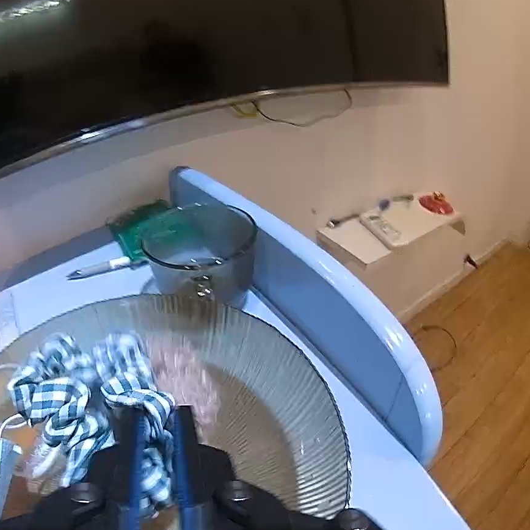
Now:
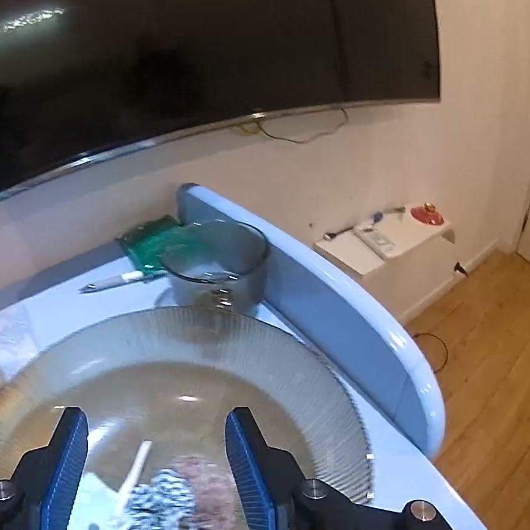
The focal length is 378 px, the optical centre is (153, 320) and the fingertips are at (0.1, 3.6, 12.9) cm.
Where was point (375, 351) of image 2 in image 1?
[369, 347]
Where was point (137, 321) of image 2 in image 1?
[112, 309]
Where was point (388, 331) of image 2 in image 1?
[383, 326]
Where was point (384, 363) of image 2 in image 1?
[378, 360]
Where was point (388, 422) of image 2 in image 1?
[380, 423]
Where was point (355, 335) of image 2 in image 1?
[348, 329]
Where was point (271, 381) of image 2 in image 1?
[252, 375]
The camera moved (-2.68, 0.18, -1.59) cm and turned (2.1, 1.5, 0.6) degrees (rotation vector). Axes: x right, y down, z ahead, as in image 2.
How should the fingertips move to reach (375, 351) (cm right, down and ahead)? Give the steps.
Same point in image 1: (369, 347)
Lens distortion: too large to triangulate
Depth by eye ~ 26.3 cm
Right of the camera ~ 17.8 cm
Down from the camera ~ 2.5 cm
From the fingertips = (right, down, depth) - fingertips = (17.8, 2.5, 26.3) - (0.1, 3.6, 12.9) = (17.7, -1.1, 13.4) cm
Is that point where the fingertips would close? no
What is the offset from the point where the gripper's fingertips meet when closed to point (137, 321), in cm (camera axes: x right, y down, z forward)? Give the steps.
Same point in image 1: (112, 309)
Lens distortion: small
With the camera's turn undone = (112, 309) rotated by (-2.1, -1.5, -0.6) degrees = (102, 323)
Shift in x = 102 - 137 = -35 px
Pixels from centre = 102 - 153 = -51 px
Depth = (focal length * move right - pixels from centre * move ahead) / shift = (378 * (-2.68) - (-51) * (-1.59)) / (-35) = (-1013.04 - 81.09) / (-35) = -1094.13 / (-35) = 31.3 cm
Right of the camera = (x - centre x) * depth / focal length = (137 - 153) * 31.3 / 378 = -1.3 cm
Down from the camera = (y - centre y) * depth / focal length = (321 - 320) * 31.3 / 378 = 0.1 cm
From the fingertips = (right, down, depth) - fingertips = (-1.3, 0.1, 31.3) - (0.1, 3.6, 12.9) = (-1.4, -3.5, 18.4) cm
Is that point where the fingertips would close? no
